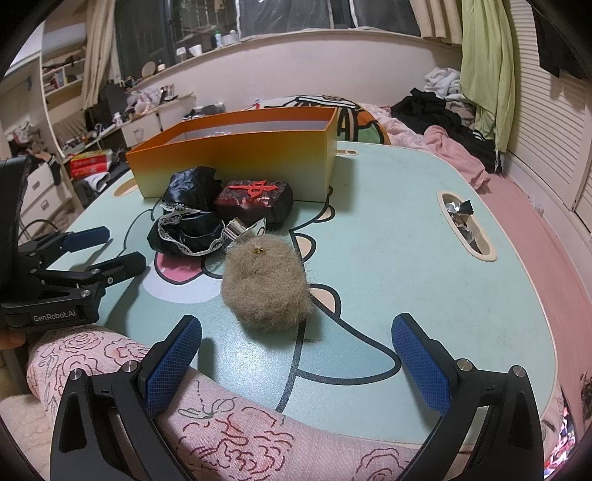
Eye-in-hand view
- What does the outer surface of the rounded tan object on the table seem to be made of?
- It seems to be made of soft, fuzzy fibre resembling faux fur or wool.
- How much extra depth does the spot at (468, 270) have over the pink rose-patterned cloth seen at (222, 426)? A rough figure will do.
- approx. 7 cm
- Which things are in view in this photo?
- The photo shows an open-topped box, a fluffy ball, some dark crumpled items, a table with a cartoon design, patterned fabric, draped clothes and a gripper.
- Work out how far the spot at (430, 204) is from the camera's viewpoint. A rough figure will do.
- approx. 19 cm
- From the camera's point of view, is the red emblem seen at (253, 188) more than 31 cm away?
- no
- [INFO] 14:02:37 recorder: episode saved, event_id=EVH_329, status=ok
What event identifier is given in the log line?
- EVH_329
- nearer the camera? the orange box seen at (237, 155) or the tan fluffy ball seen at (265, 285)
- the tan fluffy ball
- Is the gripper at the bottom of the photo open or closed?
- It is open.
